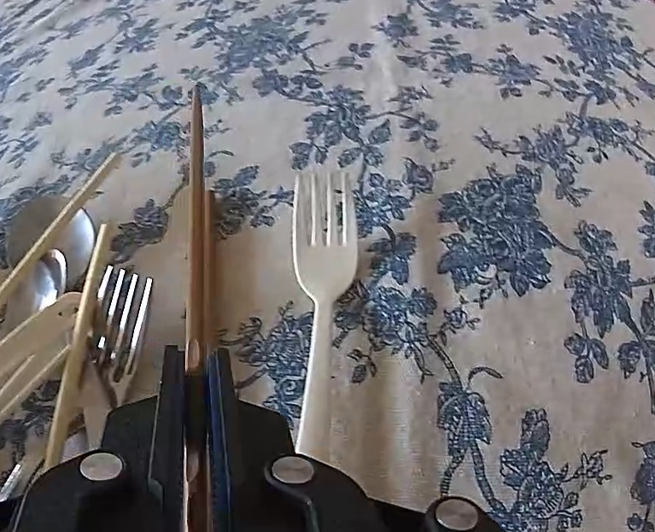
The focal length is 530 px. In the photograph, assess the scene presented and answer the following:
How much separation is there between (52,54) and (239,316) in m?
0.32

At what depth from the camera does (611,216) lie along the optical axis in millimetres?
204

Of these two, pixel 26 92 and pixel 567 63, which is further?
pixel 26 92

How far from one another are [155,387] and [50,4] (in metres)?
0.49

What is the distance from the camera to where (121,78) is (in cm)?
31.3

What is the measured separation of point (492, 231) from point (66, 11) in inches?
17.76

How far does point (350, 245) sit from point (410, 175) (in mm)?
50

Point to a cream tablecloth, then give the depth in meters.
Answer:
(540,138), 0.237 meters

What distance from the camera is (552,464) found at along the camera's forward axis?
0.473ft

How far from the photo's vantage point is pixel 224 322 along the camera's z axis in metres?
0.19

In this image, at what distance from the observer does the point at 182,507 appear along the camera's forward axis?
73 millimetres

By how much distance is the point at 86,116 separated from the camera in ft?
0.94

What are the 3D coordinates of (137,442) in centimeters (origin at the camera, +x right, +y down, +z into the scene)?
(-3.2, 3.2, 8.5)

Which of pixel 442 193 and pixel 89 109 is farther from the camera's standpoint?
pixel 89 109

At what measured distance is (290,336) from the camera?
0.18m

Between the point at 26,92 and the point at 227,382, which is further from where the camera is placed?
the point at 26,92

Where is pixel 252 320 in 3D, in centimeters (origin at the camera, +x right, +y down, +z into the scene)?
(-2.7, 2.0, 18.7)

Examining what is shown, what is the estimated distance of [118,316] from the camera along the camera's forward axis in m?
0.18
